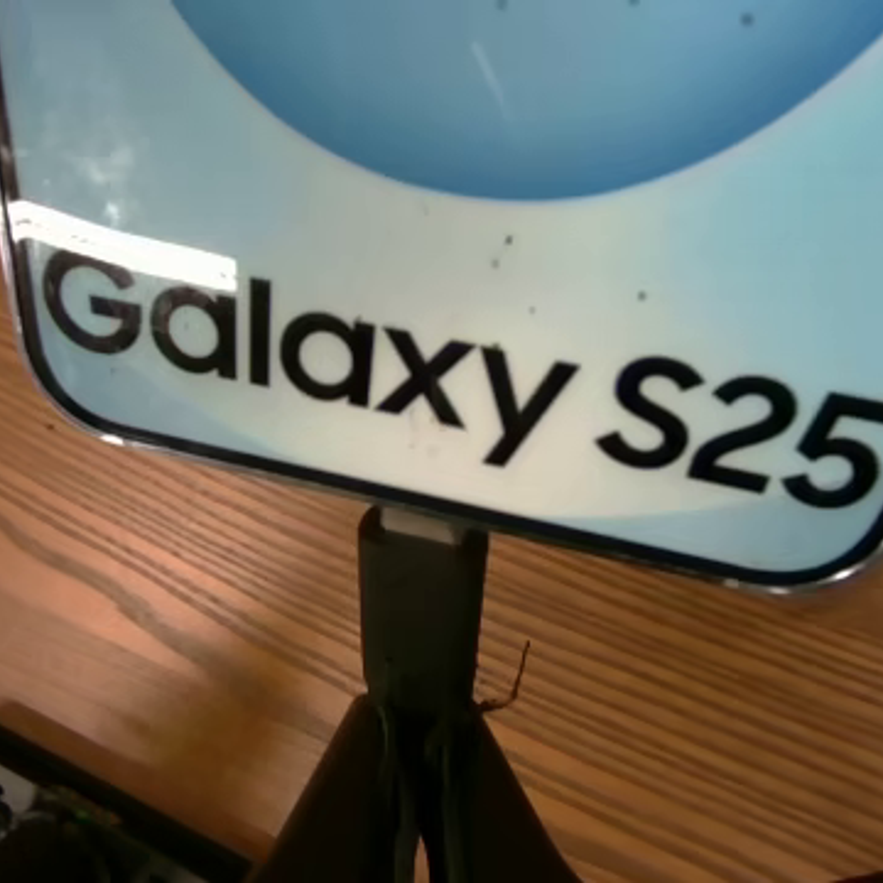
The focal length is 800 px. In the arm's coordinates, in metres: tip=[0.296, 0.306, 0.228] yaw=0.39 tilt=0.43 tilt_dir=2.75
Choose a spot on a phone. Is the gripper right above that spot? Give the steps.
Phone: at (558, 271)
Where the gripper would land: (602, 452)
Error right in the picture ≈ 0.019 m, after correcting for the viewing angle (in raw pixels, the point is left of the landing spot)
Error up in the picture ≈ 0.052 m
Picture right, in the arm's axes = (cos(yaw), sin(yaw)) = (cos(0.39), sin(0.39)) = (0.925, 0.380)
Picture up, in the arm's axes = (-sin(yaw), cos(yaw)) = (-0.380, 0.925)
Move = error right × picture right + error up × picture up = 0.019 × (0.925, 0.380) + 0.052 × (-0.380, 0.925) = (-0.002, 0.055) m
New position = tip + move = (0.296, 0.306) + (-0.002, 0.055) = (0.294, 0.361) m
Distance to move = √((-0.002)² + 0.055²) = 0.055 m
Lined up (within 0.02 m)? 0.055 ≥ 0.02, so no
